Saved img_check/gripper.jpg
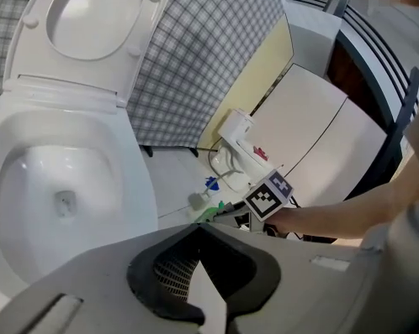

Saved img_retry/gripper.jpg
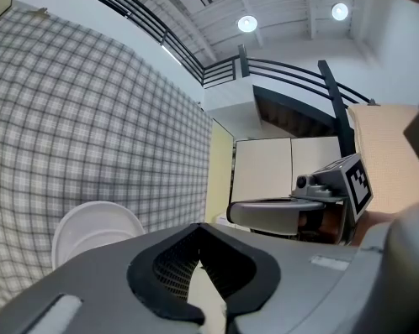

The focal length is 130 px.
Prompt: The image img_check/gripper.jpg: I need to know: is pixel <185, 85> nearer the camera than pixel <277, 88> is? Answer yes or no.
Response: yes

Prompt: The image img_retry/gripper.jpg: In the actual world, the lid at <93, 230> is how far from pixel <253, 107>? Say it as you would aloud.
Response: two thousand six hundred thirty millimetres

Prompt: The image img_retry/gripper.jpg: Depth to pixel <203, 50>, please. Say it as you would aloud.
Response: two thousand nine hundred thirty-four millimetres

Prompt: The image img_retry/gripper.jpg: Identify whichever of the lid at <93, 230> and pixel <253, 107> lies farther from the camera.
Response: pixel <253, 107>

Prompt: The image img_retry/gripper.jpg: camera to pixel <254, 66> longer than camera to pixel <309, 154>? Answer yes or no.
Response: yes

